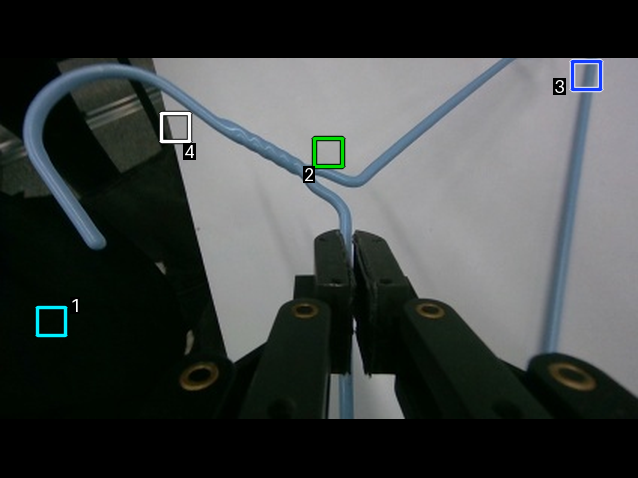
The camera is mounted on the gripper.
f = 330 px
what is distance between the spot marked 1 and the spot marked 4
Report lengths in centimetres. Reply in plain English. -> Measured in 3D, the distance from the spot marked 1 to the spot marked 4 is 13.7 centimetres.
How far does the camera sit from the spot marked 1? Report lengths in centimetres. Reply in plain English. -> The z-distance from the camera to the spot marked 1 is 18.7 centimetres.
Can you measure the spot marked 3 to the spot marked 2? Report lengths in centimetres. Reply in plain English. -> A string stretched from the spot marked 3 to the spot marked 2 would measure 15.4 centimetres.
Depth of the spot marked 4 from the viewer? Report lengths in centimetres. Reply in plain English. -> Relative to the camera, the spot marked 4 sits at a depth of 21.1 centimetres.
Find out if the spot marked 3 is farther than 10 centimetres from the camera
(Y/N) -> Y
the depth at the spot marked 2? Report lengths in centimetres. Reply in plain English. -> In camera coordinates, the spot marked 2 has a depth of 18.7 centimetres.
